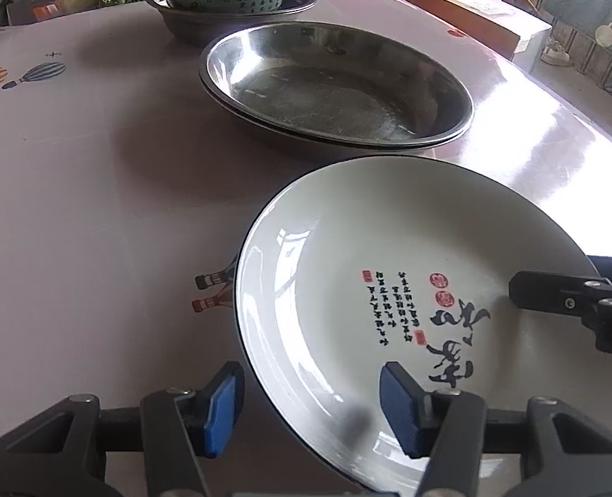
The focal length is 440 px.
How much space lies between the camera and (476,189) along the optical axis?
21.8 centimetres

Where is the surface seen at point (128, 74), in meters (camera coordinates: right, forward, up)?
(-0.151, 0.335, 0.149)

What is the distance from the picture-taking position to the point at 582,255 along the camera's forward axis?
7.52 inches

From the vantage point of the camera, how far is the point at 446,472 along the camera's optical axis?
0.065m

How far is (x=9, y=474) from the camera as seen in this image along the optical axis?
56 millimetres

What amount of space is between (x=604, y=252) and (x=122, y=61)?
42.6 centimetres

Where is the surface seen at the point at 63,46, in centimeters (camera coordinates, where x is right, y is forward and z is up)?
(-25.0, 37.4, 21.2)

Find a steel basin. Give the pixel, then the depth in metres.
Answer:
(238, 19), 0.339 metres

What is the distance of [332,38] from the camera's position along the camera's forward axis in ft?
1.147

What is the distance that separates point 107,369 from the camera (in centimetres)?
16.7

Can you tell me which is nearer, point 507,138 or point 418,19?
point 507,138

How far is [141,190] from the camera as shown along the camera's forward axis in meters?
0.241

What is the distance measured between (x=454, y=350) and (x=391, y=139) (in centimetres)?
17.0

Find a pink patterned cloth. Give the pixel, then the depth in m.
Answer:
[72,219], 0.219 m

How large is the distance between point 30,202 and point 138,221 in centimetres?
7.5

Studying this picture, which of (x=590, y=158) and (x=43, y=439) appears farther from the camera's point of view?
(x=590, y=158)

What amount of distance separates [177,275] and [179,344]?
3.7 cm

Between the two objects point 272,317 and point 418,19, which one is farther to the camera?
point 418,19

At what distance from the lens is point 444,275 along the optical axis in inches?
8.11
